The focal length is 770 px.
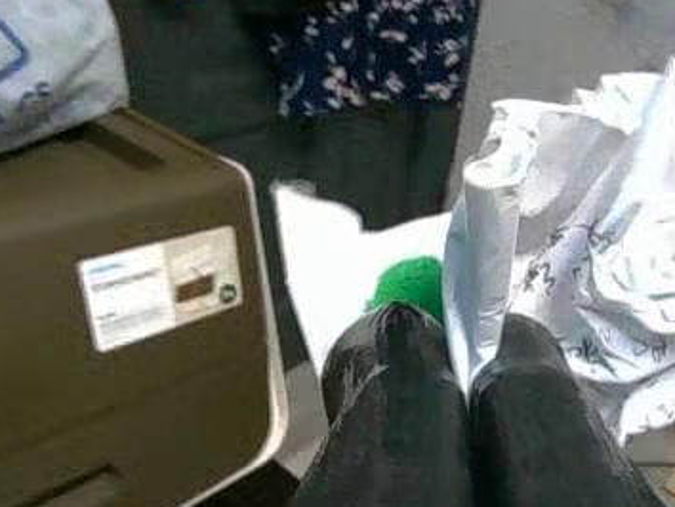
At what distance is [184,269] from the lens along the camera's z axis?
1.481 ft

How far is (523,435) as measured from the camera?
0.216ft

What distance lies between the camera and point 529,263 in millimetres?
117

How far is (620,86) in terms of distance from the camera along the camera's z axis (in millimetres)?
126

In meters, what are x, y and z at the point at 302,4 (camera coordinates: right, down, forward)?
(-0.046, -0.331, 1.053)

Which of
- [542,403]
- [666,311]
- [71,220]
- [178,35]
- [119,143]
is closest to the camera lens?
[542,403]

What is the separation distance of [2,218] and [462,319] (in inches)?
13.92

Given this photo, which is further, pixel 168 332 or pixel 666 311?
pixel 168 332

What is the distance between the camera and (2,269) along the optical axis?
1.252 feet

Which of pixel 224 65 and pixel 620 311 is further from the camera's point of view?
pixel 224 65

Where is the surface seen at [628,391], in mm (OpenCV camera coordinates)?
(44, 21, 112)

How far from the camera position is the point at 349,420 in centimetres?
7.0

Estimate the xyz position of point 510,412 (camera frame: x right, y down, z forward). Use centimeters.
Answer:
(1.6, 1.5, 6.9)

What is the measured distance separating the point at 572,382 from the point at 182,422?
0.413m

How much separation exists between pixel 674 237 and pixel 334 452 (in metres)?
0.071

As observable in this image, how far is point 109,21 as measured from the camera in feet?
1.794

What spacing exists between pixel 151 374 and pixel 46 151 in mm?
180

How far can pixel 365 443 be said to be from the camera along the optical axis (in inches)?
2.55

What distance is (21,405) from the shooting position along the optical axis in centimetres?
39.0

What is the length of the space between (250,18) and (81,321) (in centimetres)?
74.4

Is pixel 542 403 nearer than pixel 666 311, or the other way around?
pixel 542 403

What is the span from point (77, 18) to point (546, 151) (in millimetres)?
465

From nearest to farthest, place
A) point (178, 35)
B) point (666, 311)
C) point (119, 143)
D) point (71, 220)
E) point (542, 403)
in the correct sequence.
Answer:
1. point (542, 403)
2. point (666, 311)
3. point (71, 220)
4. point (119, 143)
5. point (178, 35)
